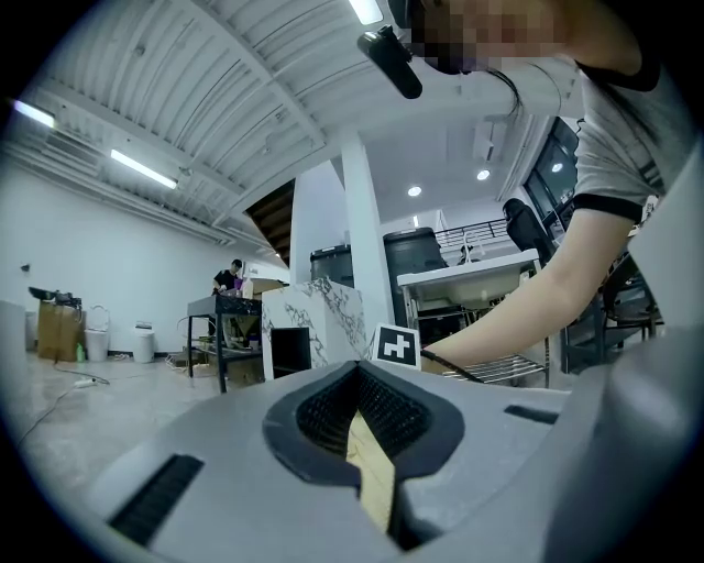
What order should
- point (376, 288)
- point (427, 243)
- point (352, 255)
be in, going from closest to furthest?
point (376, 288) < point (352, 255) < point (427, 243)

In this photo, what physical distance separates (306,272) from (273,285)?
0.538 metres

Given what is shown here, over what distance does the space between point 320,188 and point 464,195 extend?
22.298 ft

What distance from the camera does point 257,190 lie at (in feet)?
7.396

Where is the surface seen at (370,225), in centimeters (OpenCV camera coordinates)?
(12.8, -40.4, 121.8)

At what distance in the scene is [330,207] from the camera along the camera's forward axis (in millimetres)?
2734

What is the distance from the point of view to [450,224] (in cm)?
660.4

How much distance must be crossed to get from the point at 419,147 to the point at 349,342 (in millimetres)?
5875

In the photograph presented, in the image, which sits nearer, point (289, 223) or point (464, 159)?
point (289, 223)

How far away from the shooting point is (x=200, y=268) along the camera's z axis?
2.853 meters

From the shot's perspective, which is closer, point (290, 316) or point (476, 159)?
point (290, 316)

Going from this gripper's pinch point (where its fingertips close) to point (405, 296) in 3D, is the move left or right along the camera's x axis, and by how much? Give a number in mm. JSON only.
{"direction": "right", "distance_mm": 241}

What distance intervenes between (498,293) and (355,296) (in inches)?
31.24

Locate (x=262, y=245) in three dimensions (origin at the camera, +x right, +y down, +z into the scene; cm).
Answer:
(-229.8, -85.0, 386.0)

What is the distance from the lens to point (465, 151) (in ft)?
13.399

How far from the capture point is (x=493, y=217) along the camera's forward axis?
229.09 inches

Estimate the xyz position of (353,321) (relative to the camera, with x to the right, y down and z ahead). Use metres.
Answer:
(0.002, 0.246, 0.945)

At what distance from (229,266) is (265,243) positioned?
1079 millimetres

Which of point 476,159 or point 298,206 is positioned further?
point 476,159

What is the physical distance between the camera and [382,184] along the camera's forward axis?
567.3 centimetres

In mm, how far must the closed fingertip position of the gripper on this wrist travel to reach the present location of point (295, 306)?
736

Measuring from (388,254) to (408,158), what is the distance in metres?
5.091

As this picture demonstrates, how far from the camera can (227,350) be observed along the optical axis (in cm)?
135.0

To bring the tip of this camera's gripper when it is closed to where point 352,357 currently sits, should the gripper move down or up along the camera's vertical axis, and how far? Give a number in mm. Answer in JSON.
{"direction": "down", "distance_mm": 372}

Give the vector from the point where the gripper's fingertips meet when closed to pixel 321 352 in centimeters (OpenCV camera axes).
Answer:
(-14.3, 26.1, 56.2)

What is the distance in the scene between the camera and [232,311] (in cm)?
119.5

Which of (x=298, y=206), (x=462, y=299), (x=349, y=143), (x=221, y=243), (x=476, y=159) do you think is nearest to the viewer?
(x=462, y=299)
